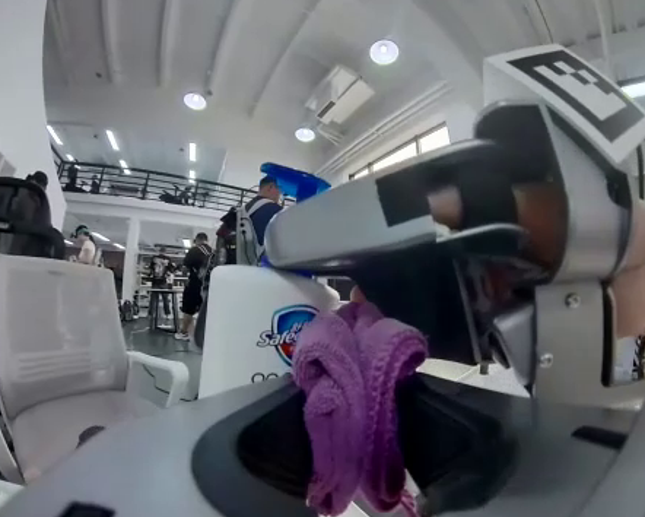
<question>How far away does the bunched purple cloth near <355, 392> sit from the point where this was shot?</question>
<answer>Around 6.0 centimeters.</answer>
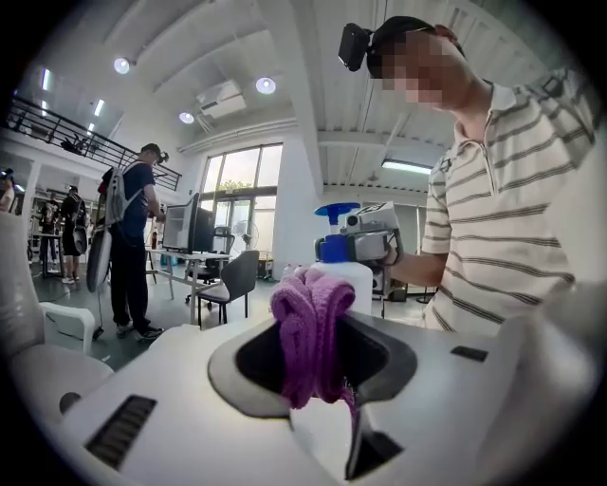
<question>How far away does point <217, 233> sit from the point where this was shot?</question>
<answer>Around 221.1 centimeters.</answer>
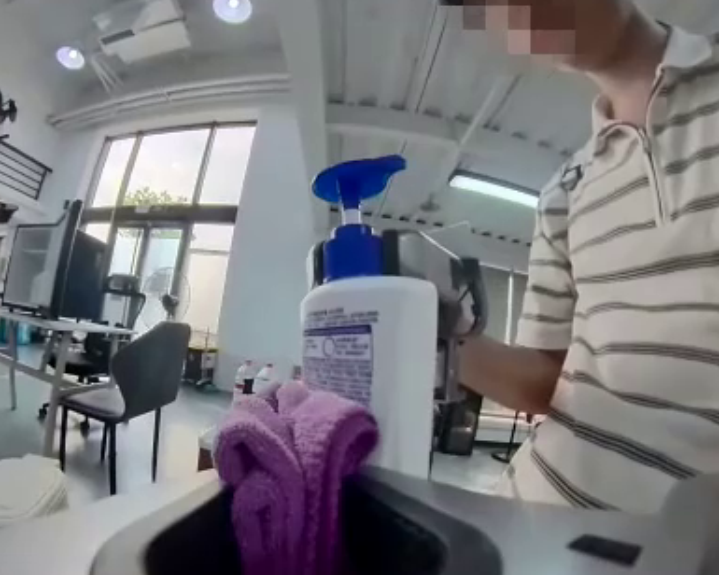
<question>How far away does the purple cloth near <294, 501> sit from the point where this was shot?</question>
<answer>Around 6.6 centimeters.</answer>
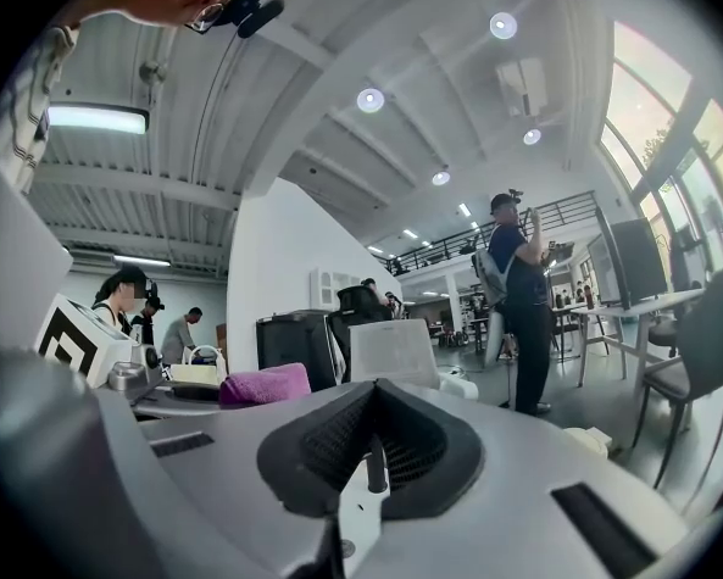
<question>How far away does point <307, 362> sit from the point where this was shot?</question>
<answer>Around 132.4 centimeters.</answer>
